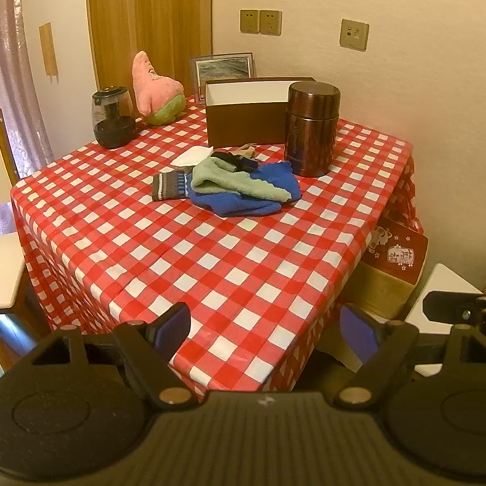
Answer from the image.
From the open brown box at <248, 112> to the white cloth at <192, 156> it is 7.4 inches.
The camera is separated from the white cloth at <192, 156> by 24.6 inches.
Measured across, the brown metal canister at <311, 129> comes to 4.2 inches.
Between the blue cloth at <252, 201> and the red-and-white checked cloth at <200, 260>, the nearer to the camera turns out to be the red-and-white checked cloth.
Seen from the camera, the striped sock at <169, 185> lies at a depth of 23.7 inches.
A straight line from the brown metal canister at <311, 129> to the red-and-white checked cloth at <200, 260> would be 13.3 inches long.
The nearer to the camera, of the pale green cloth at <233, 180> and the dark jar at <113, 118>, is the pale green cloth.
